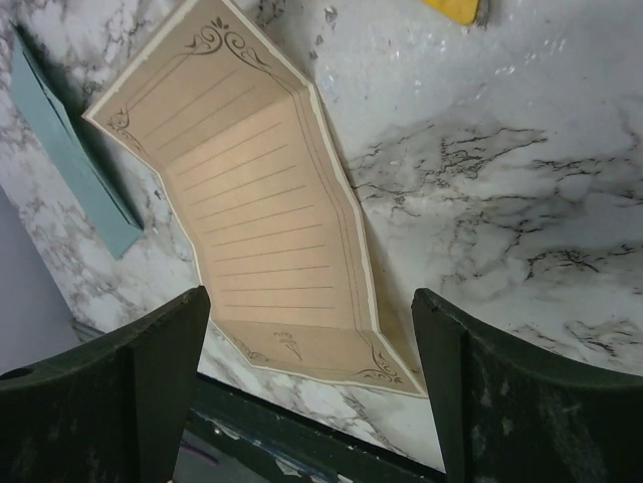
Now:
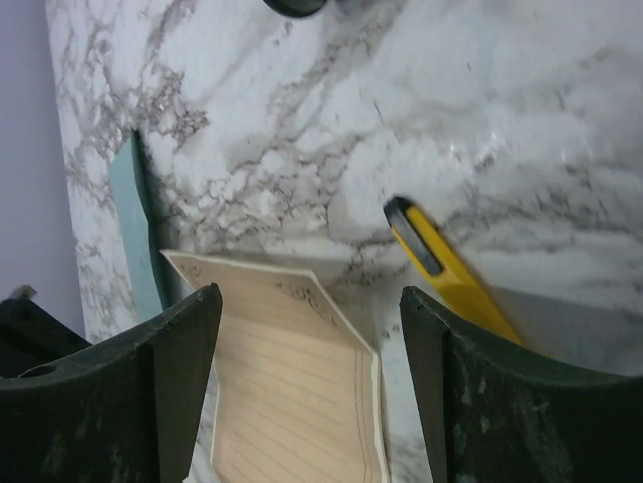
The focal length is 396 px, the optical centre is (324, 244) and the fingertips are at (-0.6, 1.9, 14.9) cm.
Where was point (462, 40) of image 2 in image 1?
out of view
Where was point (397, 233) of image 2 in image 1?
out of view
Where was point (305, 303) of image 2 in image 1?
[225, 54]
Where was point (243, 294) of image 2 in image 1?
[173, 106]
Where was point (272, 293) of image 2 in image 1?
[194, 73]
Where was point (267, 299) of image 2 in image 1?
[195, 92]
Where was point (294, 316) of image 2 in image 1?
[227, 95]
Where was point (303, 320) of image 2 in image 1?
[237, 92]
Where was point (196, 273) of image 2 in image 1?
[125, 120]
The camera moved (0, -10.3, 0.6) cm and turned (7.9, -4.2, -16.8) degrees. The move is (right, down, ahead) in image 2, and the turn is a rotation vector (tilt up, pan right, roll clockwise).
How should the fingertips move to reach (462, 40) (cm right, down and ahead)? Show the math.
Match in image 1: out of view, so can't triangulate
Depth ≈ 14.4 cm
Right of the camera = (x − centre x) × depth / focal length = (462 − 324) × 14.4 / 396 = 5.0 cm
Down from the camera = (y − centre y) × depth / focal length = (40 − 244) × 14.4 / 396 = -7.4 cm
From the fingertips = (right, down, depth) − fingertips = (5.0, -7.4, 14.4) − (-0.6, 1.9, 14.9) = (5.6, -9.3, -0.5) cm
Between the fingers? no
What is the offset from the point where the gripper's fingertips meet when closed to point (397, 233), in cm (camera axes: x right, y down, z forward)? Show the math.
Match in image 1: out of view, so can't triangulate
Depth ≈ 16.7 cm
Right of the camera = (x − centre x) × depth / focal length = (397 − 324) × 16.7 / 396 = 3.1 cm
Down from the camera = (y − centre y) × depth / focal length = (233 − 244) × 16.7 / 396 = -0.5 cm
From the fingertips = (right, down, depth) − fingertips = (3.1, -0.5, 16.7) − (-0.6, 1.9, 14.9) = (3.7, -2.4, 1.8) cm
Between the fingers? no
